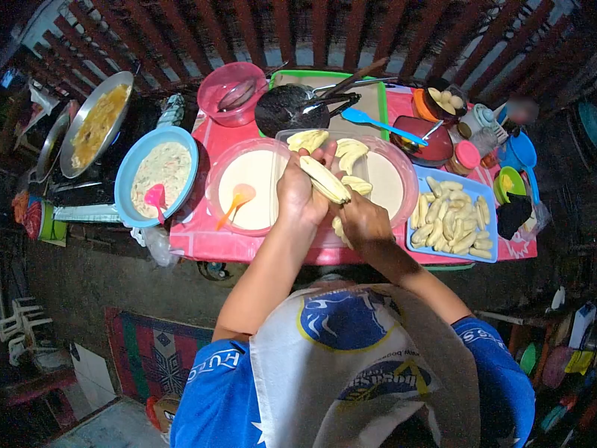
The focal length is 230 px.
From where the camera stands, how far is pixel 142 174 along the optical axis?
58.1 centimetres

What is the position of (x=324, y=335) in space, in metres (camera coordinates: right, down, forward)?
(0.026, 0.115, 0.217)

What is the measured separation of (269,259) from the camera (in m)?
0.281

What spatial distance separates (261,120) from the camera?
0.611m

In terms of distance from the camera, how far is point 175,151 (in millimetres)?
579

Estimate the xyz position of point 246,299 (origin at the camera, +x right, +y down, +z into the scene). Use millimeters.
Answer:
(-71, 102, 294)

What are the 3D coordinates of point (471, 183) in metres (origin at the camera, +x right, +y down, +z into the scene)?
(0.541, -0.128, 0.562)

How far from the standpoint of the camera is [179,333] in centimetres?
129.2

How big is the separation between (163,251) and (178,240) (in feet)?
0.292

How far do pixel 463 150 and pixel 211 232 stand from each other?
2.408 feet

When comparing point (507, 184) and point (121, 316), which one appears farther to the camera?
point (121, 316)

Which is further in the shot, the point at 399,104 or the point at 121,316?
the point at 121,316

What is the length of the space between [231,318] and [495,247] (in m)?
0.709

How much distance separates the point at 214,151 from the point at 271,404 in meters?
0.657

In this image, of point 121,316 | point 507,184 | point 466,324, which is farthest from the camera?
point 121,316

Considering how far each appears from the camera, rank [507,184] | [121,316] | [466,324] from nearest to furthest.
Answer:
[466,324] < [507,184] < [121,316]

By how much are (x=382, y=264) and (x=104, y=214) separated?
91.2 cm

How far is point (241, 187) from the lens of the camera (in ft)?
1.819

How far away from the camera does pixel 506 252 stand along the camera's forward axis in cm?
52.0

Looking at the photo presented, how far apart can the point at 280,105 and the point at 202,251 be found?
0.475 meters

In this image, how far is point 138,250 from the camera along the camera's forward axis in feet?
4.368

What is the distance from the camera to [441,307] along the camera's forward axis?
0.927ft
